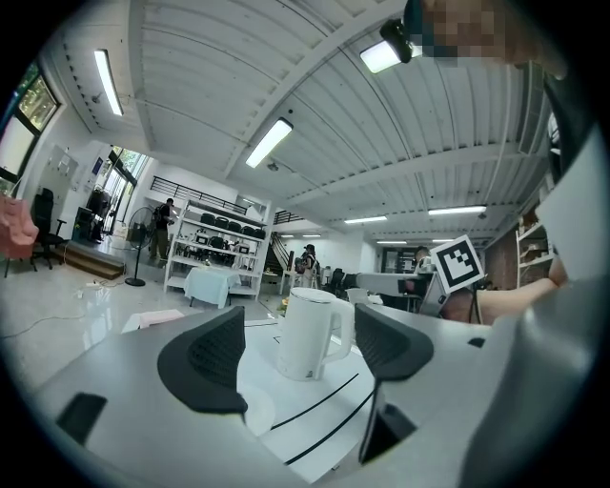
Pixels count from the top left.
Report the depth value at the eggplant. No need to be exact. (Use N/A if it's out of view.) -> N/A
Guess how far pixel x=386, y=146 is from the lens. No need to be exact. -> 166 cm
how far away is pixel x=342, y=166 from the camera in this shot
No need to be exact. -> 234 cm
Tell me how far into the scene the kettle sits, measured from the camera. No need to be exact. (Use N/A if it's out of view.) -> 30 cm
